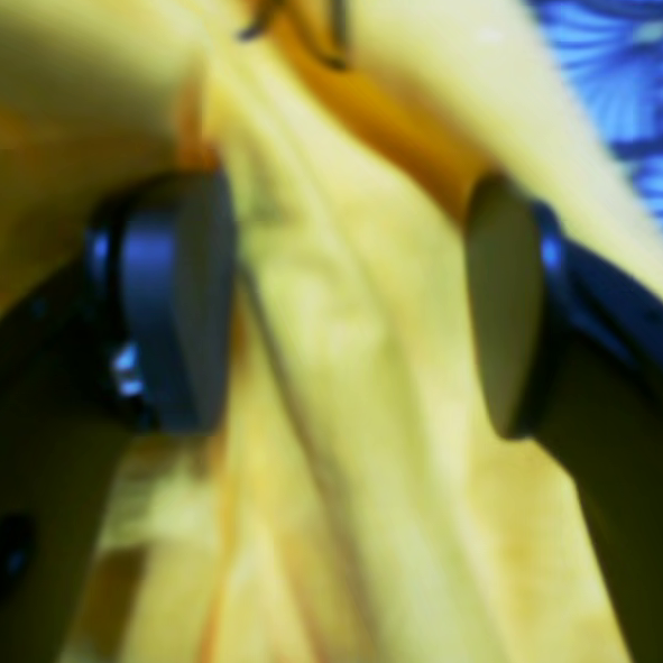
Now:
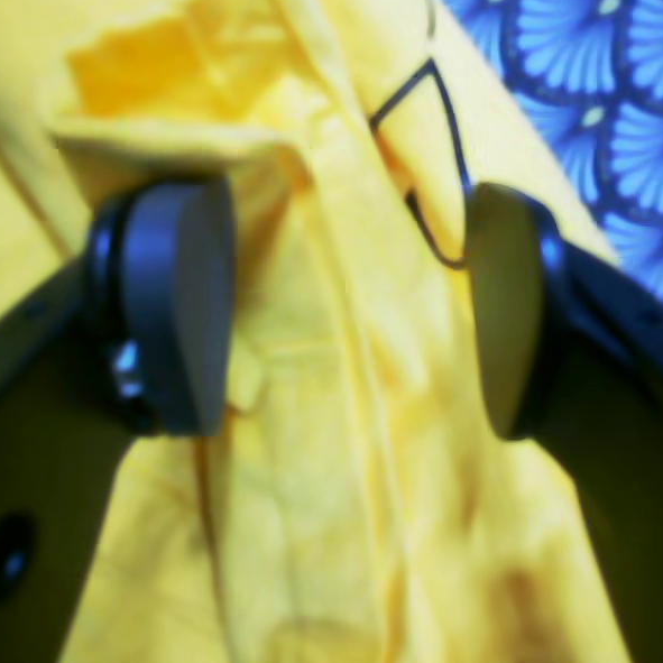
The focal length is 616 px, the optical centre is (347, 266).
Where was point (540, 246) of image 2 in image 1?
on the gripper
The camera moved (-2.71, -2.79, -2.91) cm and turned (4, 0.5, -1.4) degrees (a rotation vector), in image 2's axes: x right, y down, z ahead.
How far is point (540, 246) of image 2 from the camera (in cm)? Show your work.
Same point in image 1: it moves with the camera, so can't triangulate
Depth ~ 8.3 cm
